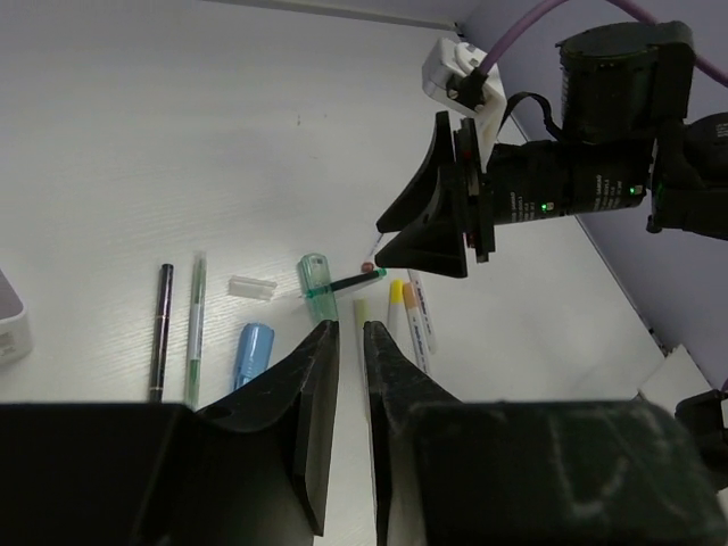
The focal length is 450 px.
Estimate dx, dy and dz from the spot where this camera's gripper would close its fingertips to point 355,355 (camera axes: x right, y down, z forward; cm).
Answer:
(-0.6, 5.8, 28.5)

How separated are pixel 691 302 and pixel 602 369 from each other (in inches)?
9.57

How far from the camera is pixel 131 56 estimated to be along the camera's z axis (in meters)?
0.455

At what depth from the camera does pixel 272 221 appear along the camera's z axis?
45.4cm

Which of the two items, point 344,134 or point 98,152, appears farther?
point 344,134

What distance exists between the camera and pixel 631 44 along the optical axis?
0.248 metres

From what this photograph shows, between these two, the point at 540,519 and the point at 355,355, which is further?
the point at 355,355

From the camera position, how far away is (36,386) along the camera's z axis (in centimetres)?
30.0

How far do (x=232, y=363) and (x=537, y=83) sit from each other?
76.2 cm

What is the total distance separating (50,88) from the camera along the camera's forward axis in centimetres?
39.7

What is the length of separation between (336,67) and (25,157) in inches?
15.78

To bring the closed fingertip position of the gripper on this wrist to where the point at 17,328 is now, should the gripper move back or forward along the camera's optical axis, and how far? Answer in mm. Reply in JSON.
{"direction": "forward", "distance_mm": 110}

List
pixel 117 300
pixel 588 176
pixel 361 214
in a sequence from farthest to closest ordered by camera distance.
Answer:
1. pixel 361 214
2. pixel 117 300
3. pixel 588 176

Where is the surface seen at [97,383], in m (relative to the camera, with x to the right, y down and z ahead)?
(-0.195, 0.075, 0.318)

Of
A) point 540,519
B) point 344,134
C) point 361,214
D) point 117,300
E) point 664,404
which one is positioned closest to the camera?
point 540,519

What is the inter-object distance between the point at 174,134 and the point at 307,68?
0.229 m

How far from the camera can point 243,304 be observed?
1.312 ft

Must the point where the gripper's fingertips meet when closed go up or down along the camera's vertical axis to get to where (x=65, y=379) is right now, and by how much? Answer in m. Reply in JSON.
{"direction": "down", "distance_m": 0.054}

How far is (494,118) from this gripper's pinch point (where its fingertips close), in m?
0.196

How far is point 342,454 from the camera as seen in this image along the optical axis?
0.386 metres

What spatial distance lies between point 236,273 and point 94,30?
29.5cm

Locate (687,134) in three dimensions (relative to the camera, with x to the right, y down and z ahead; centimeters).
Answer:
(20.4, -9.2, 28.0)

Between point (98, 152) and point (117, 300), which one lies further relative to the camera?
point (98, 152)

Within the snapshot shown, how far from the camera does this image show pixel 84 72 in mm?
421

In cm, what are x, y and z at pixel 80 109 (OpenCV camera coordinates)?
(-26.2, -15.5, 40.1)

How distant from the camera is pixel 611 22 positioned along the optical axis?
71.1 centimetres

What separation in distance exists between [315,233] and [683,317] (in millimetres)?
651
